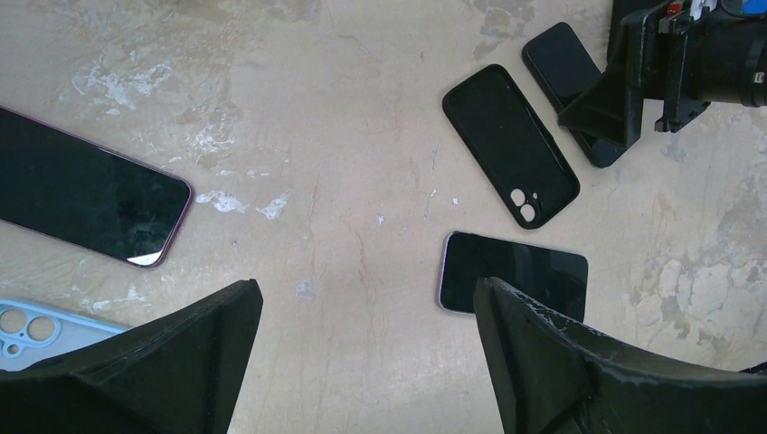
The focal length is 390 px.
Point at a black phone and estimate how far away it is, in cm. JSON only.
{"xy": [83, 194], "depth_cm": 27.0}
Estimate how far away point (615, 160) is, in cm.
39.1
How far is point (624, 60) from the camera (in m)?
0.290
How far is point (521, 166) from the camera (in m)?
0.367
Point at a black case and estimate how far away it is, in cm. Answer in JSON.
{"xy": [497, 122], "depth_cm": 36.4}
